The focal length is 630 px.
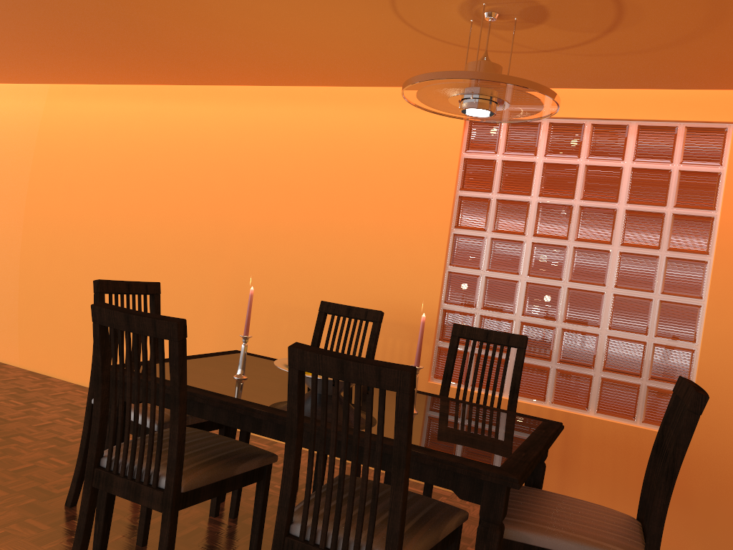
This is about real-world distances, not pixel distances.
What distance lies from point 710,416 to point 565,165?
1158 millimetres

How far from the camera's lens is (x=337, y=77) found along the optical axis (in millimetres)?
2590

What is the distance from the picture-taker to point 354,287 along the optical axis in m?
3.12

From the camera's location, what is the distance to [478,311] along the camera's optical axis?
2885 mm

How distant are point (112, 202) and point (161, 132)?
1.76 feet

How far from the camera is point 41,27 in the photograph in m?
2.45

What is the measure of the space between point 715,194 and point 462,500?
165cm

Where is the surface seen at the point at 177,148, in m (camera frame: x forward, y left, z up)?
(3.63, 1.08, 0.72)

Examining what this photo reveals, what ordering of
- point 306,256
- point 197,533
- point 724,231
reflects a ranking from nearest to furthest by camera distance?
1. point 197,533
2. point 724,231
3. point 306,256

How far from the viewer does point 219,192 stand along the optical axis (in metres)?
3.49

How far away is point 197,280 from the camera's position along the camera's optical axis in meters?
3.53

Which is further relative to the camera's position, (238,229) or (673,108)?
(238,229)

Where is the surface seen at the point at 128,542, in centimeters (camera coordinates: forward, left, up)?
(202, 76, -85)

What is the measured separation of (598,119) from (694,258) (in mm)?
697

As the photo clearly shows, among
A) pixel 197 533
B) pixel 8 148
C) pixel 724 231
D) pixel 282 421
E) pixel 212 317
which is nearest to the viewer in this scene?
pixel 282 421

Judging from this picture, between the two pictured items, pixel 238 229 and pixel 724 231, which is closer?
pixel 724 231

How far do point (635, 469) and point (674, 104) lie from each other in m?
1.48

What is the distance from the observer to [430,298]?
9.70 feet

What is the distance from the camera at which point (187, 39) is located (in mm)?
2357

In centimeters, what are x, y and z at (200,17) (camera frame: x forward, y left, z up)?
(210, 55, 85)

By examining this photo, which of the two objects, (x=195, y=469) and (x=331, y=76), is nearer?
(x=195, y=469)

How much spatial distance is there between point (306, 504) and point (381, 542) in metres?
0.18

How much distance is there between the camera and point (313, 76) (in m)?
2.63
